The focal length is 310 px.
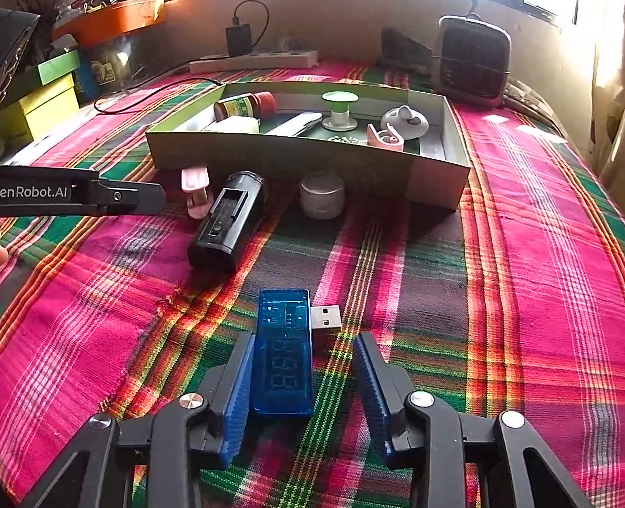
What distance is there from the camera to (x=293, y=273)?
0.520ft

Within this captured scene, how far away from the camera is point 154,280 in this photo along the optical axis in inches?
6.10

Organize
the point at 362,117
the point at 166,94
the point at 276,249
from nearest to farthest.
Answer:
the point at 276,249
the point at 362,117
the point at 166,94

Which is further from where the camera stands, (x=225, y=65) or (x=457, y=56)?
(x=225, y=65)

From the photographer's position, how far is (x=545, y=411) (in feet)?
0.322

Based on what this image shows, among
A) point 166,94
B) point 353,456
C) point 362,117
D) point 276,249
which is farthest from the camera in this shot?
point 166,94

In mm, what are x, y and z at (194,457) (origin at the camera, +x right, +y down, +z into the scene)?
(-28, 49, 60)

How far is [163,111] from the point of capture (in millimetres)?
359

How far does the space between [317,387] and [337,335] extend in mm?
26

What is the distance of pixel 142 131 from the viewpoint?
31.3cm

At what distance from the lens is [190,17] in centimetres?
54.3

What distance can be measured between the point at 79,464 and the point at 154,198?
146 mm

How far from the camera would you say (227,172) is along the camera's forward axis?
0.727ft

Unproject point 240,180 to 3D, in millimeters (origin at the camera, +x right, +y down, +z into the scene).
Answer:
(-43, -44, 181)

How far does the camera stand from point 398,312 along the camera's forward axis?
139 mm

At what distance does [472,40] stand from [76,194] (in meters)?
0.479

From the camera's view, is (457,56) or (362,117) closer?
(362,117)

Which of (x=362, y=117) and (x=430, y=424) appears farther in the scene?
(x=362, y=117)

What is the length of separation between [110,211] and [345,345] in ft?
0.435

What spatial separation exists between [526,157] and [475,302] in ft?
0.775

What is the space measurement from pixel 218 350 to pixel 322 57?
64.0cm

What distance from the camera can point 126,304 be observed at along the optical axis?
5.61 inches

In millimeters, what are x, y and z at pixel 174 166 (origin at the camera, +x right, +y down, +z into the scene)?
(-112, -72, 229)
